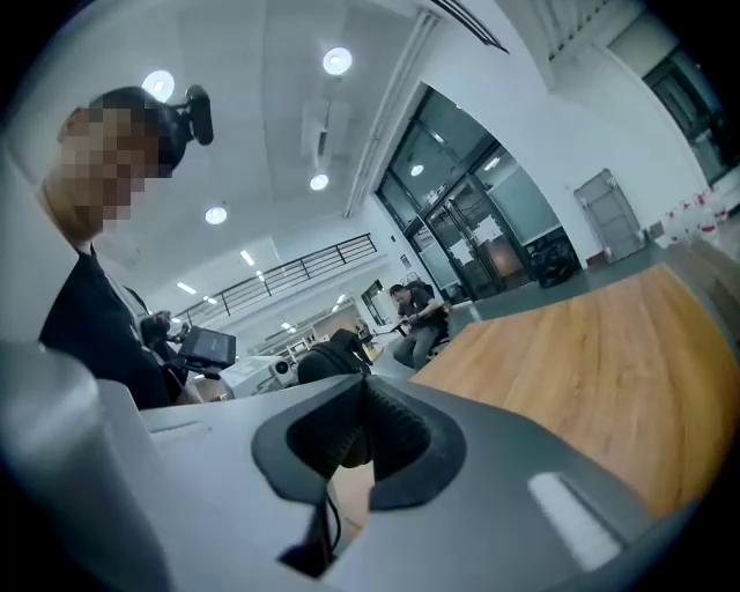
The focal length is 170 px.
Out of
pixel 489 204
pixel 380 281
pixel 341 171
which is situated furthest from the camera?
pixel 380 281

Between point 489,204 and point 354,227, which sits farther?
point 354,227

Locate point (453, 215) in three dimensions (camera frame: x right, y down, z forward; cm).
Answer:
(181.3, -160.2, 331.4)

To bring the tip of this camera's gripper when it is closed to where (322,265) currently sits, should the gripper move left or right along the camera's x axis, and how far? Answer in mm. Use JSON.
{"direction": "left", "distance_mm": 1320}

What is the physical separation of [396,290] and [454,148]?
3.080m

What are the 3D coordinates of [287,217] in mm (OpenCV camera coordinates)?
(-2565, -2353, 5083)

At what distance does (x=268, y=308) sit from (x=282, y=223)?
9.278ft

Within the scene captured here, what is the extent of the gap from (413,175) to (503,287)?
3.258 m

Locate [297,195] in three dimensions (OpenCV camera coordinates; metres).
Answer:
(-2.073, -2.837, 4.632)

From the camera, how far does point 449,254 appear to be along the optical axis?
3841 mm

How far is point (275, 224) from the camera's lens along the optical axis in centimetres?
505.3

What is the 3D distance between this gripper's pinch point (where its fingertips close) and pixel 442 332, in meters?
1.895

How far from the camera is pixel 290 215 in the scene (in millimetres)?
5065

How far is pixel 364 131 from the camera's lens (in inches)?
131.83

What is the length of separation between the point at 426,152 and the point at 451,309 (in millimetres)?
3777

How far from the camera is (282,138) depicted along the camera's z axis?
2.965 metres

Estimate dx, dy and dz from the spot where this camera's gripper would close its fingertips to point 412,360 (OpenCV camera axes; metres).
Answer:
(0.458, 0.643, 1.577)

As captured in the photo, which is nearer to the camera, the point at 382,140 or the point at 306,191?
the point at 382,140

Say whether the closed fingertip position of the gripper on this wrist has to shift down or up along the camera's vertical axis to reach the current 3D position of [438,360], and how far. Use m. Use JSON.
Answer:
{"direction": "down", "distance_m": 0.280}

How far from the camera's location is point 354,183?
4.397 meters

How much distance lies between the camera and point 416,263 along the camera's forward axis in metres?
4.600

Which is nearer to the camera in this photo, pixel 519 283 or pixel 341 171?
pixel 519 283

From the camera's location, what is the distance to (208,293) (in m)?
4.931

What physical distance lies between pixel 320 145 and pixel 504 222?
3.803 meters

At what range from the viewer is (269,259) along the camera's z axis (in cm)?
573.4

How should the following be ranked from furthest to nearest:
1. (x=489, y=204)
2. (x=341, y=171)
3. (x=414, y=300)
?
(x=341, y=171)
(x=489, y=204)
(x=414, y=300)

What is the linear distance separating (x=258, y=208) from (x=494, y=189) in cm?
565.4
